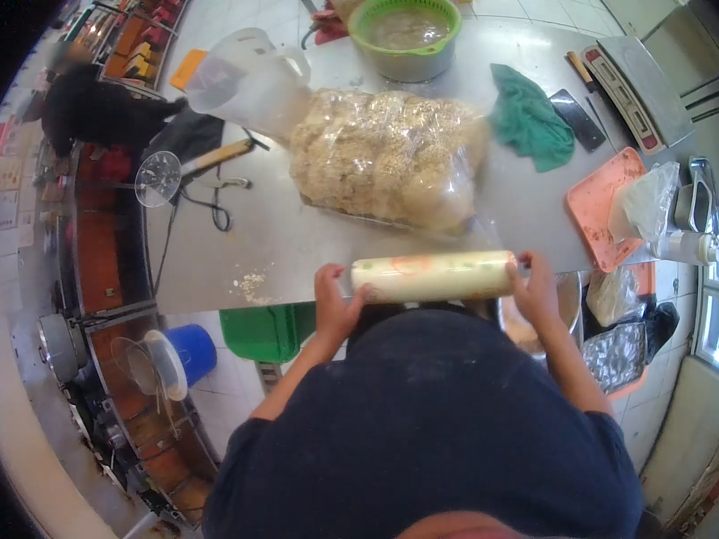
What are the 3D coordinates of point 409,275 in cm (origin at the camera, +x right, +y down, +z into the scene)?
(8.9, 1.1, 49.3)

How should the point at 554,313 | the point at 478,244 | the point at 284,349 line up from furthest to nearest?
the point at 284,349 > the point at 478,244 > the point at 554,313

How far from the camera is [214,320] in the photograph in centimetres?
157.0

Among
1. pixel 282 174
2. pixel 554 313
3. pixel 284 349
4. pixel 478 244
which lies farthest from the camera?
pixel 284 349

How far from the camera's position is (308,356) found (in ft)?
1.549

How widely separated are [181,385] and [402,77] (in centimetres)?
181.3

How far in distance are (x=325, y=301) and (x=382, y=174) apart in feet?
0.802

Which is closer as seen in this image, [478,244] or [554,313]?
[554,313]

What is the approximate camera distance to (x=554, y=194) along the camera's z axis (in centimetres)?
46.6

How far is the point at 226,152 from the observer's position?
661mm

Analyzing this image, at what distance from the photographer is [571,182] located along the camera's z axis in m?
0.451

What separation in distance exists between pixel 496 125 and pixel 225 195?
69.1cm

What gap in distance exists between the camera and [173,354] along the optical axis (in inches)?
52.80

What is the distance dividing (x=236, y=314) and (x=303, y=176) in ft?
2.424

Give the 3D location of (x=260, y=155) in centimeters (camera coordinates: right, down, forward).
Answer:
(-26.1, -29.4, 64.1)

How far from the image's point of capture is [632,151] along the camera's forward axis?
0.383m

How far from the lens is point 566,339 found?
13.86 inches

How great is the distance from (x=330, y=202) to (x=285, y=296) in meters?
0.256

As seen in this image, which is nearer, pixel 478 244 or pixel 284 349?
pixel 478 244

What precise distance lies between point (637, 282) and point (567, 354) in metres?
0.785

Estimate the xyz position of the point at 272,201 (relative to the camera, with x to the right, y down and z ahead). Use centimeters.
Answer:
(-21.3, -16.6, 63.6)

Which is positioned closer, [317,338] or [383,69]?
[317,338]

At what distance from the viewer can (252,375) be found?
1.783 m
